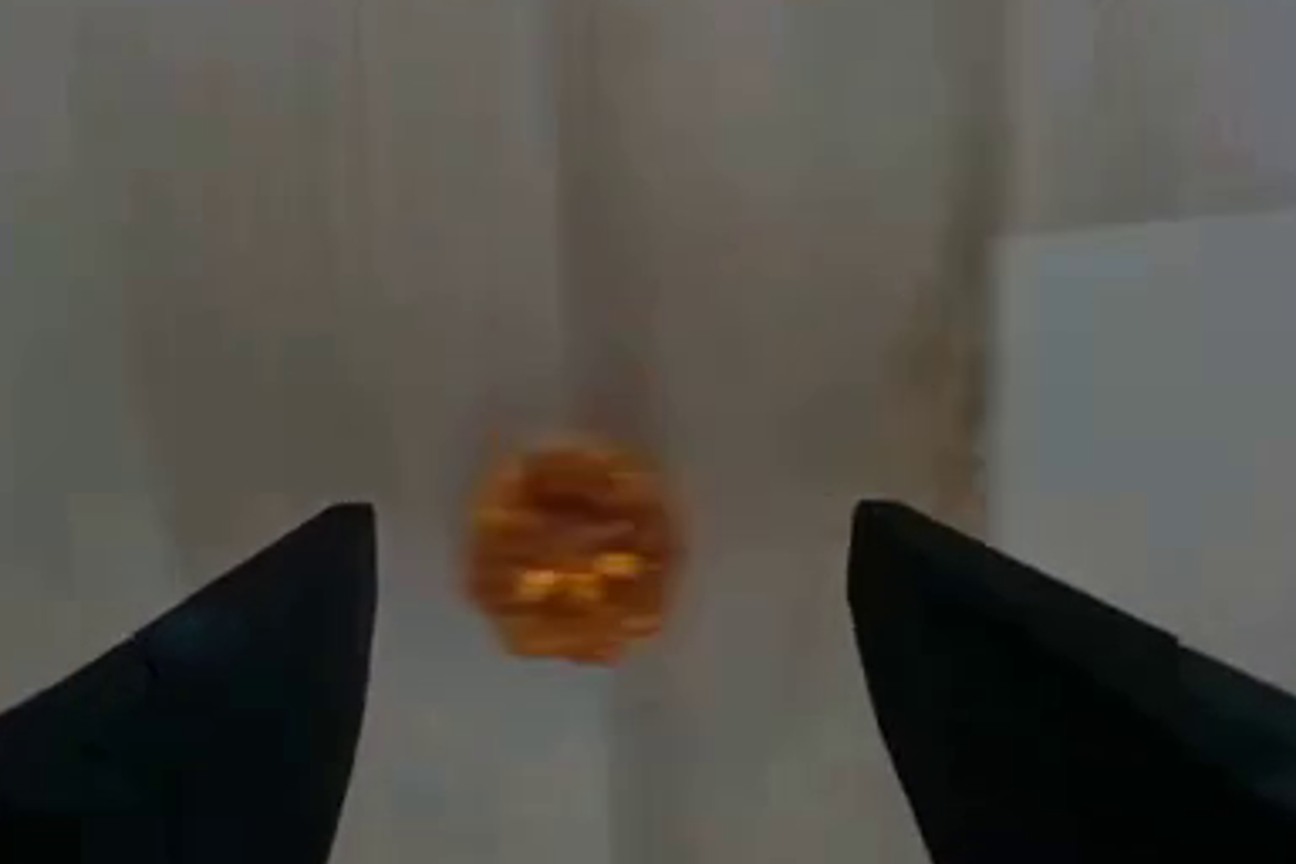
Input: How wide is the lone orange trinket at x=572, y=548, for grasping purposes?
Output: 2.2 cm.
